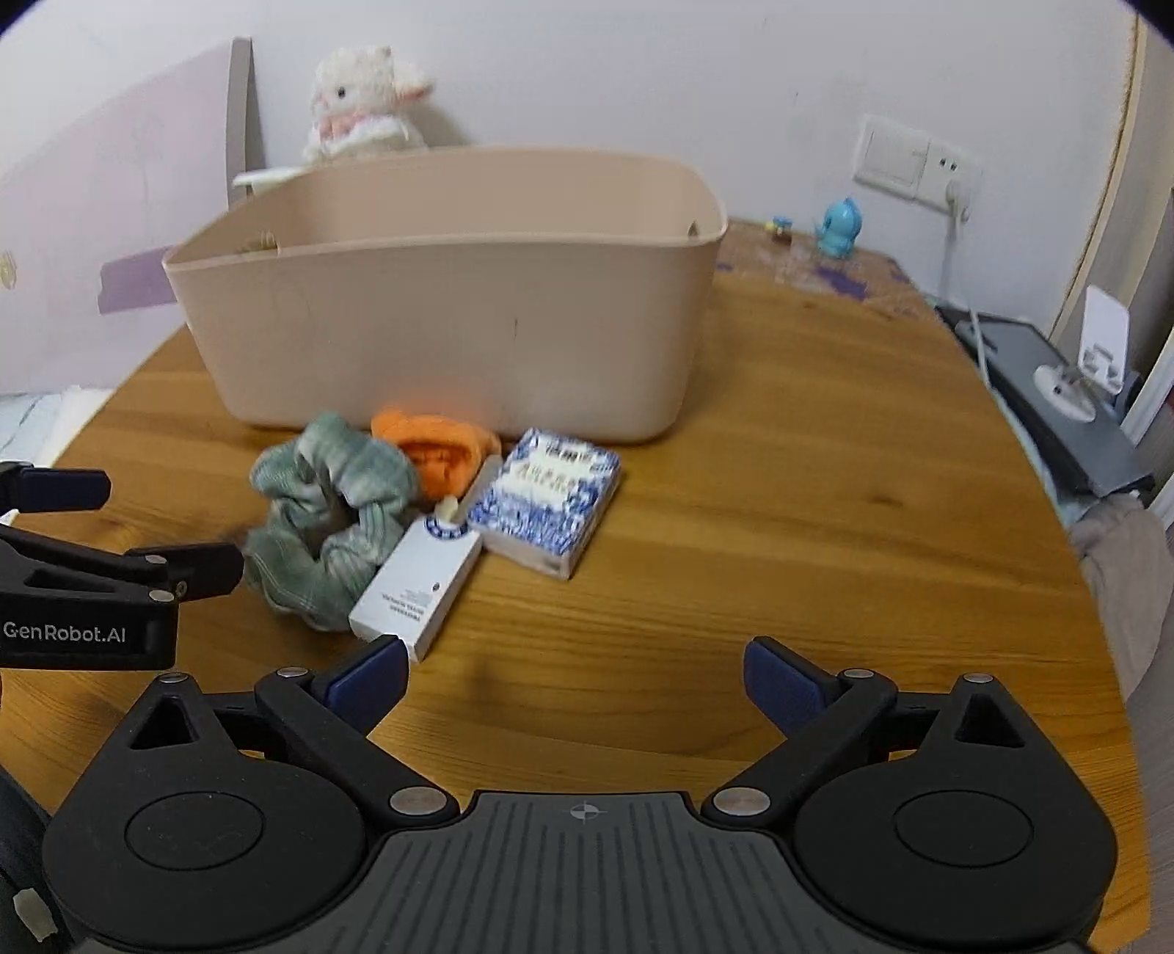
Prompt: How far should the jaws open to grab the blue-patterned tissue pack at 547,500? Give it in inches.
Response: 2.0 inches

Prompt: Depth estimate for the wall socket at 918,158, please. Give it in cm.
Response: 47.8 centimetres

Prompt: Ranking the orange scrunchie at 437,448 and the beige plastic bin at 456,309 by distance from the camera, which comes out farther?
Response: The orange scrunchie

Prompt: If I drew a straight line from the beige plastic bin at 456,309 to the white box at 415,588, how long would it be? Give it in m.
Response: 0.117 metres

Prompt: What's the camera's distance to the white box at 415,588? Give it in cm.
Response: 21.2 centimetres

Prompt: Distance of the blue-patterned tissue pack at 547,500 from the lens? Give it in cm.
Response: 23.7 centimetres

